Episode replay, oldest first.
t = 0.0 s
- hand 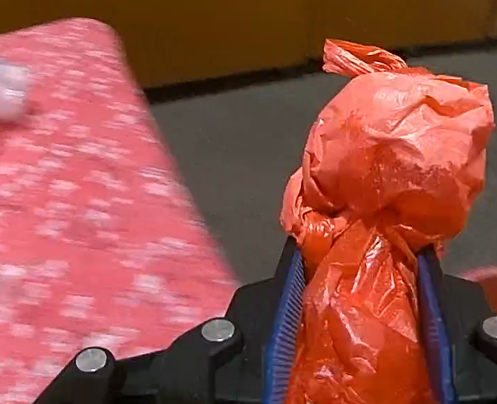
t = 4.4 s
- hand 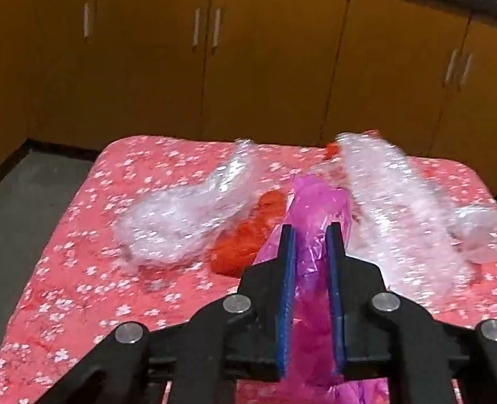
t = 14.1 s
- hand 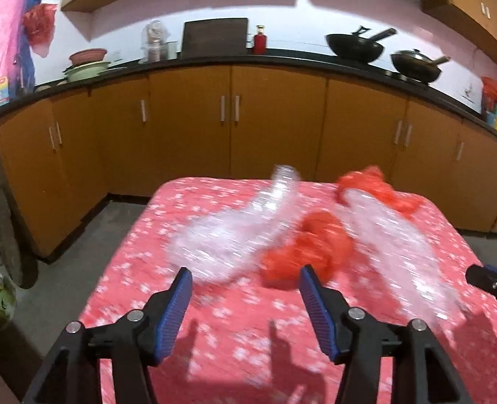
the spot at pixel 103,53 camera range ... 106.6 centimetres.
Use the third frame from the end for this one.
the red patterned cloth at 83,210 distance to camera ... 24.2 centimetres.
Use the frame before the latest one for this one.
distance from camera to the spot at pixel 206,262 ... 32.3 centimetres.
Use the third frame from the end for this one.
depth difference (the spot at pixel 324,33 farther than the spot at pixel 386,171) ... 109.2 centimetres.
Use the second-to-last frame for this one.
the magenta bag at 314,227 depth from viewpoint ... 13.4 centimetres.
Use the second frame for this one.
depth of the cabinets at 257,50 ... 92.9 centimetres.
